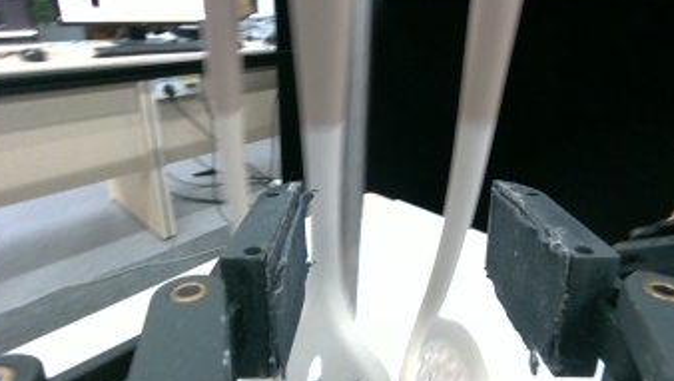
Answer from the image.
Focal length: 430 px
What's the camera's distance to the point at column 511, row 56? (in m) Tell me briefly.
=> 1.140 m from the camera.
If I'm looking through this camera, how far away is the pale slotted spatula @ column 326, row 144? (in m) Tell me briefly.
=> 0.163 m from the camera.
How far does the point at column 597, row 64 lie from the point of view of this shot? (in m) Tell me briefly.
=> About 1.006 m from the camera.
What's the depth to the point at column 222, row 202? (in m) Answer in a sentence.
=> That's 2.106 m.
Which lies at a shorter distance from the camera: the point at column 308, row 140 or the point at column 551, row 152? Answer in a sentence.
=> I'd say the point at column 308, row 140.
